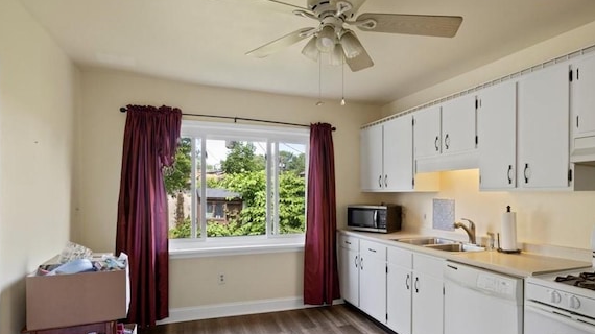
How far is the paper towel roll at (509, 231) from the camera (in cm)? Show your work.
Edge pixels: (506, 205), (509, 252)
Real size ≈ 36.6 cm
Size in the image = √((509 − 506)² + (252 − 205)²) = 47 px
Focal length ≈ 340 px
Distance from the camera = focal length × real size ÷ size in the image = 340 × 36.6 ÷ 47 = 264.8 cm
